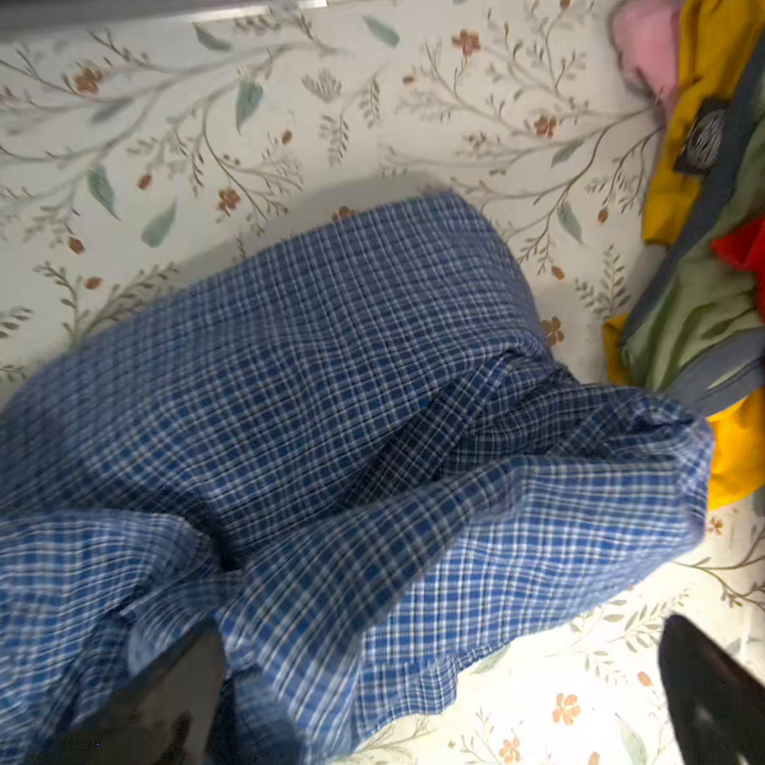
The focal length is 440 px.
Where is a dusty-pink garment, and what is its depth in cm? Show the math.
Position in the image: (659, 53)
Endpoints: (619, 55), (677, 57)
Span in pixels = √((677 - 619)² + (57 - 55)²) = 58 px
True span ≈ 3.6 cm
Depth = focal length × true span / span in pixels = 440 × 3.6 / 58 = 27.3 cm
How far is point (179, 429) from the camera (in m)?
0.169
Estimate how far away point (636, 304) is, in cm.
26.0
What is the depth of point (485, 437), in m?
0.178
